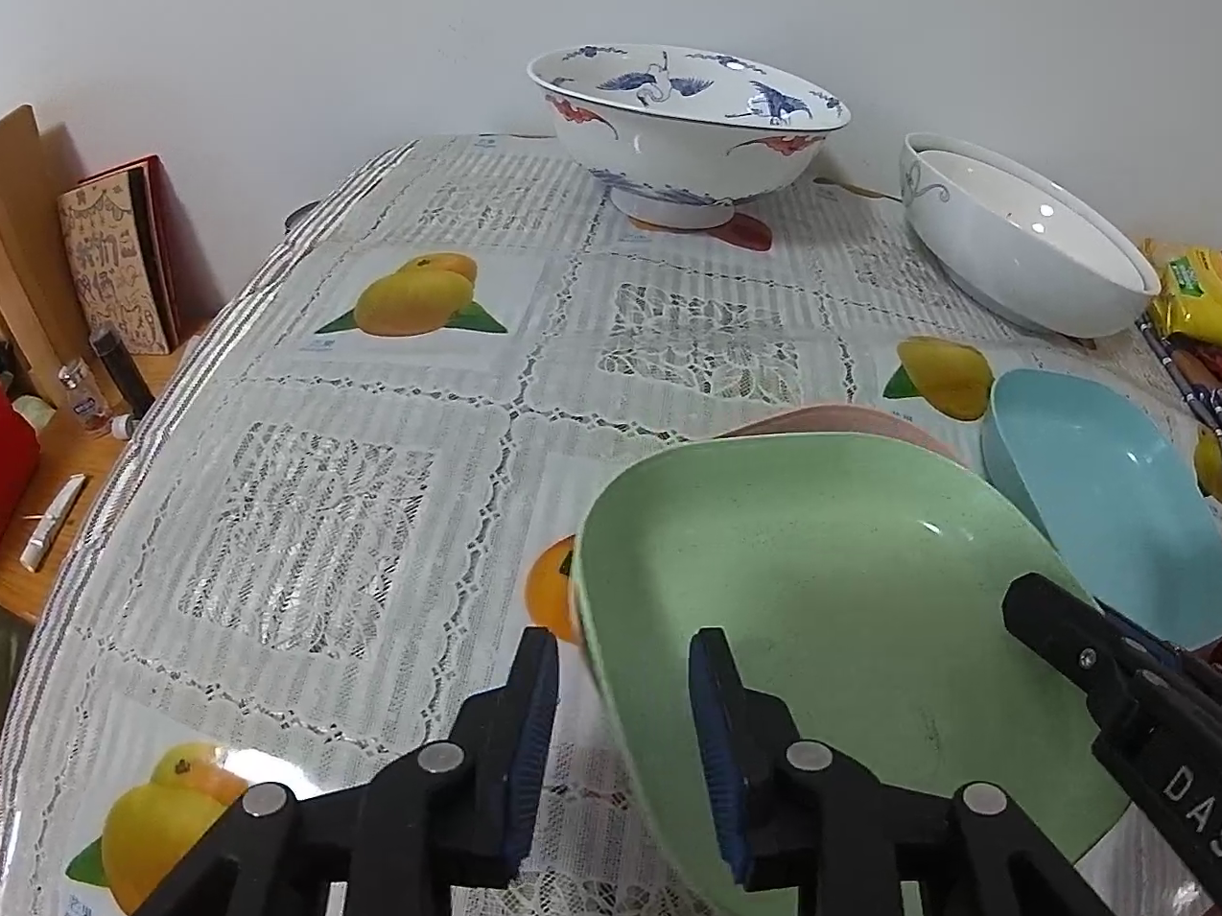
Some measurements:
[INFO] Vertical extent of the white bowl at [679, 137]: 3.1 inches
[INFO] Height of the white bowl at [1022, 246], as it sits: 2.7 inches
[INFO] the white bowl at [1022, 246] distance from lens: 9.1 inches
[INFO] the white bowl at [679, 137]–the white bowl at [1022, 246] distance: 7.2 inches
